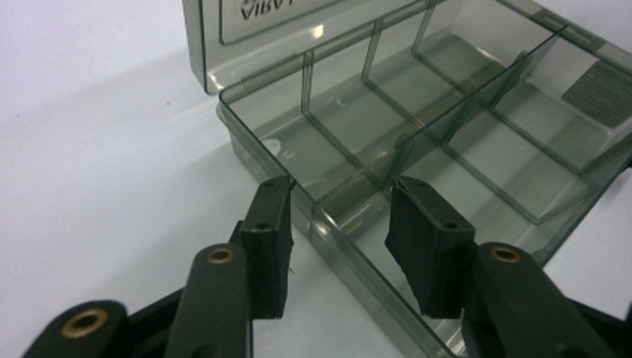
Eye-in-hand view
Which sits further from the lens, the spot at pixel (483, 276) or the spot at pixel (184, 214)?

The spot at pixel (184, 214) lies farther out.

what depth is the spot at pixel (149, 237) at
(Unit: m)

I'd estimate 0.144 m.

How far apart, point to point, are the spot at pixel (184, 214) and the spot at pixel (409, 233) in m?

Around 0.108 m, point to point.

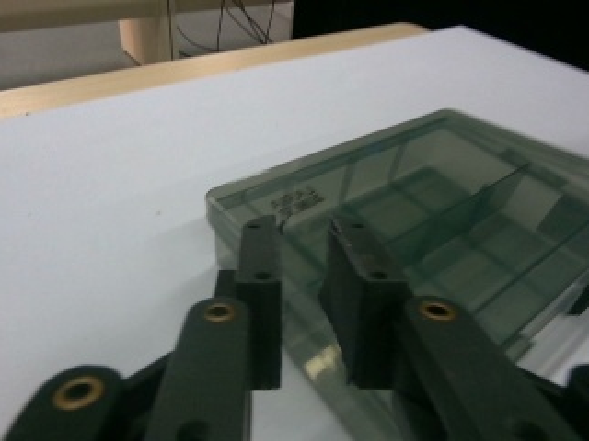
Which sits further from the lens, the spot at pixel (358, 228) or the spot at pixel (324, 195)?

The spot at pixel (324, 195) lies farther out.

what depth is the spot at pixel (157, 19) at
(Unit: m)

I'd estimate 1.512 m.

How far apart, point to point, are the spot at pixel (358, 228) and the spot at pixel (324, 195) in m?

Around 0.153 m, point to point.

